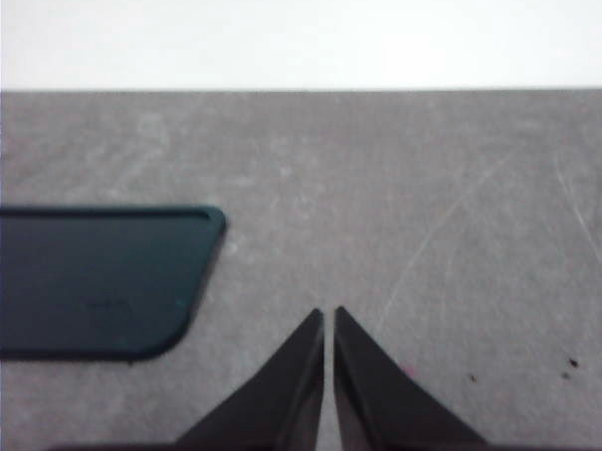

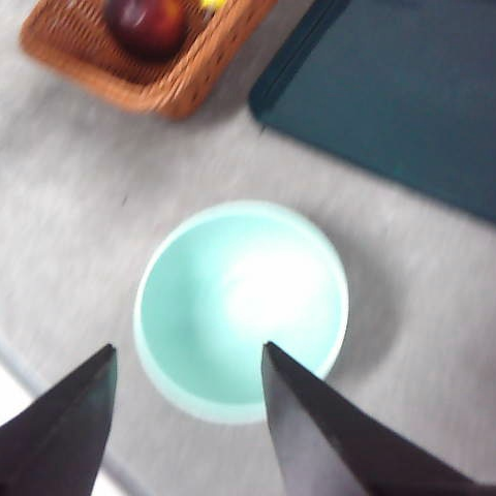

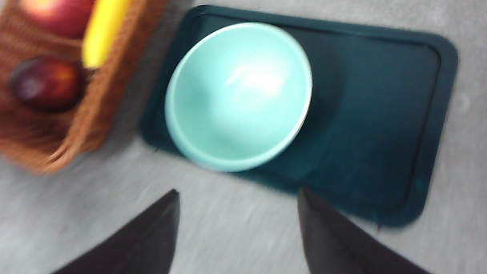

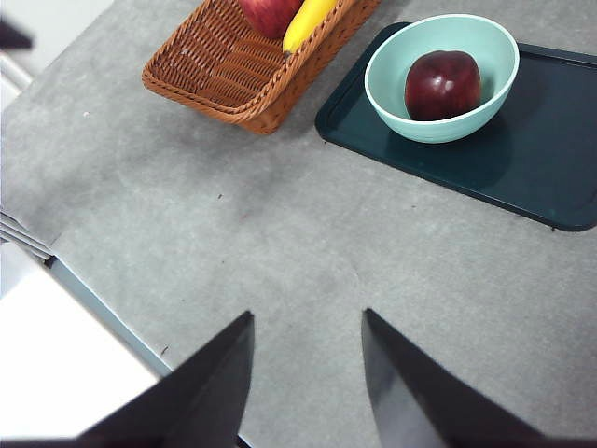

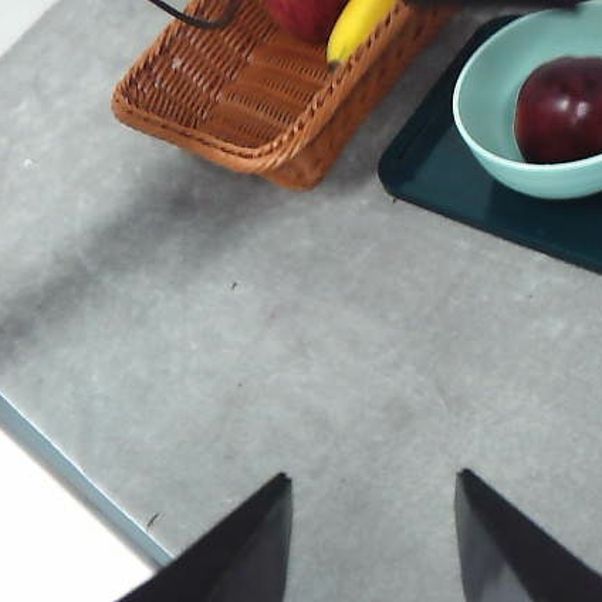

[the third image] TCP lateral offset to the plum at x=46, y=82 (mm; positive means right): -187
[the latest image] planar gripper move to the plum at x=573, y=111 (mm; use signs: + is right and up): [103, 62]
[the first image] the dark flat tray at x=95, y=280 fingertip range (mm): 255
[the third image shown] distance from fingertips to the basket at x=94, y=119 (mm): 250
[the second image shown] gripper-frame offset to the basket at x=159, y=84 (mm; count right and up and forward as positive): [-19, 60, 236]
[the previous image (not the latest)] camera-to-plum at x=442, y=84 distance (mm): 333
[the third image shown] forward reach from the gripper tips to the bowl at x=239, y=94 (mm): 222
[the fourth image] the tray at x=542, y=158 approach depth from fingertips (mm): 226
